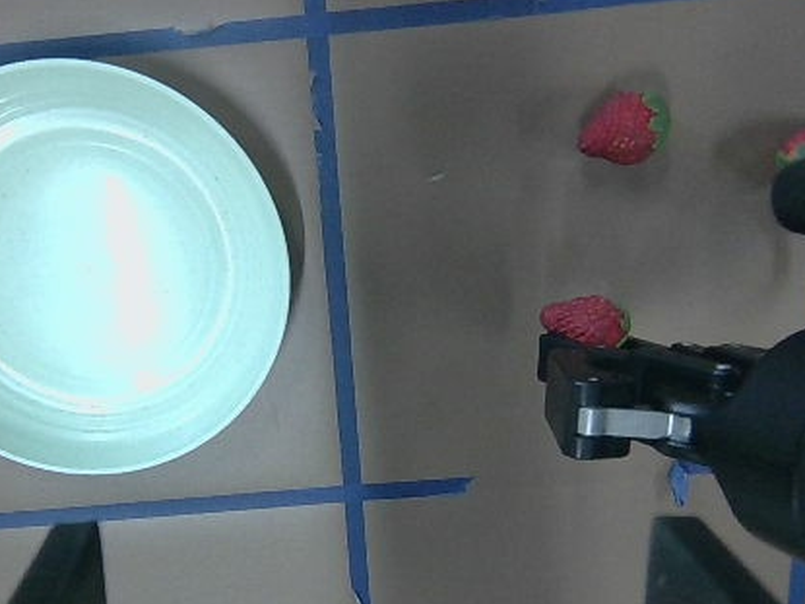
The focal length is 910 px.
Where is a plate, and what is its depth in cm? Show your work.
Position in the image: (74, 255)
Edge pixels: (75, 61), (75, 472)
Apparent size = 472 - 61 = 411 px
Real size ≈ 19.8 cm
Distance from the camera = focal length × real size / apparent size = 910 × 19.8 / 411 = 43.8 cm
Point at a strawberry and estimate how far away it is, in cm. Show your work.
Position in the image: (631, 125)
Edge pixels: (600, 156), (659, 97)
Apparent size = √((659 - 600)² + (156 - 97)²) = 83 px
Real size ≈ 3.4 cm
Distance from the camera = focal length × real size / apparent size = 910 × 3.4 / 83 = 37.3 cm
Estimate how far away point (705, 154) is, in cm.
42.2
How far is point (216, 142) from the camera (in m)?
0.404
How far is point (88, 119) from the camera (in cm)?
41.0
